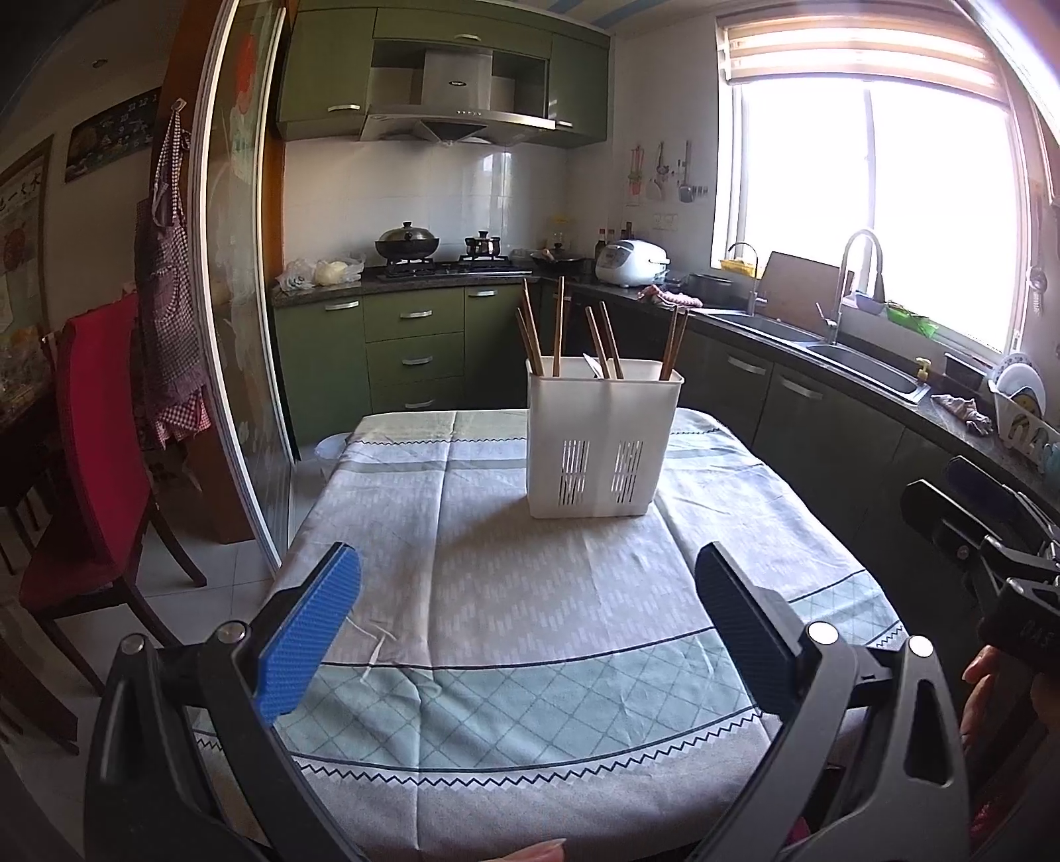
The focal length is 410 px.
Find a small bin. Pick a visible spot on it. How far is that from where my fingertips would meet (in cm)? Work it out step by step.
Where the fingertips would meet: at (526, 541), depth ≈ 13.1 cm
Small bin: at (597, 438), depth ≈ 37.4 cm
Ahead = object depth - fingertip depth = 37.4 - 13.1 = 24.3 cm
Right of the fingertips ≈ 6.6 cm
Down from the fingertips ≈ -3.2 cm
Total distance = √(ahead² + right² + down²) = √(24.3² + 6.6² + (-3.2)²) = 25.4 cm
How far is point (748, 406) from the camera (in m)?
1.013
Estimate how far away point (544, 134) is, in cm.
180.9
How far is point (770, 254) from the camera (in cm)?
133.2
